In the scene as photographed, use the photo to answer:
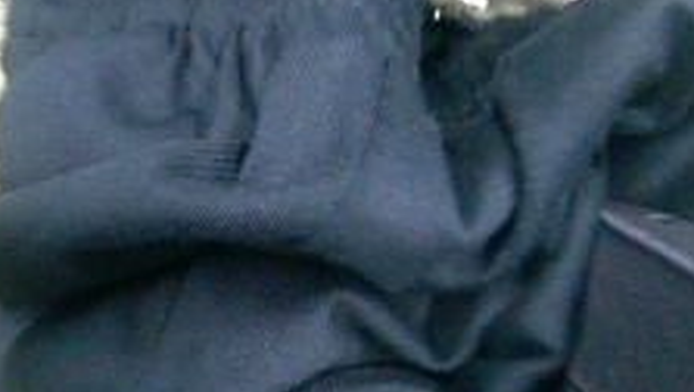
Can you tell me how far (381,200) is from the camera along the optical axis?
0.083 meters

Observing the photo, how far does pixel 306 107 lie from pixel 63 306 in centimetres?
4.5

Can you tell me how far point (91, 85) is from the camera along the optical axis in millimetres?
95

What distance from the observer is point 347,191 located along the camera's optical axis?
0.272 feet

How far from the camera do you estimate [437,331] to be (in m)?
0.090

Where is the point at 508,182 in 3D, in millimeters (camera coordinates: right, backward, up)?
(19, -89, 1)

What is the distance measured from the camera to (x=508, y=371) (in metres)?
0.090

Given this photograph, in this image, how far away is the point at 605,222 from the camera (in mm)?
92

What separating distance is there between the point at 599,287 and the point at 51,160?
0.076 m

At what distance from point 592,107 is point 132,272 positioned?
0.204 feet

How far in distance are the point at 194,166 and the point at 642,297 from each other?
56 millimetres

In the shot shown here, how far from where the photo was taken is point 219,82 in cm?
9.5

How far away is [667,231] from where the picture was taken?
8.9 cm

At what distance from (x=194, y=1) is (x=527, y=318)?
0.064 m

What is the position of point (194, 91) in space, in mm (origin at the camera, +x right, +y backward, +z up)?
(-22, -95, 15)

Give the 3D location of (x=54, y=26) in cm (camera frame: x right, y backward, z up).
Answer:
(-4.5, -10.1, 2.6)

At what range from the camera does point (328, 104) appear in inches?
3.43
